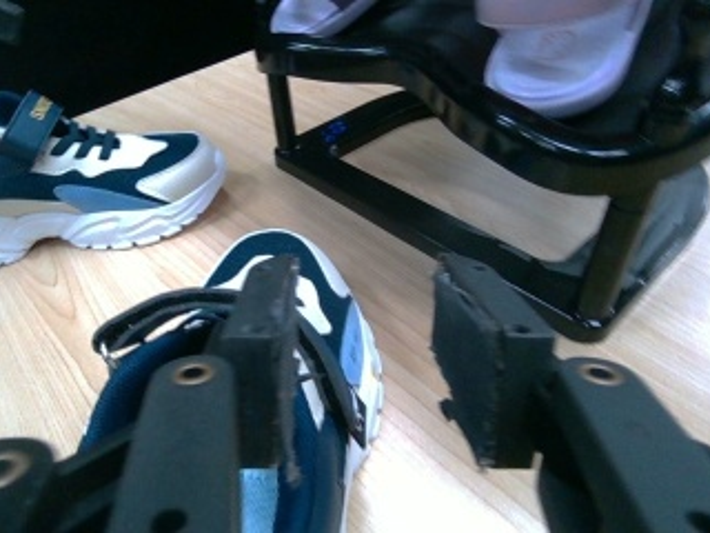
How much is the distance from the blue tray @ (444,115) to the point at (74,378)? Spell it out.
blue tray not found
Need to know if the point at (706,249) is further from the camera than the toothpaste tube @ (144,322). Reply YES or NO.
can't see any toothpaste tube
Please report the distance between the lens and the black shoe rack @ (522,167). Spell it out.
twenty centimetres
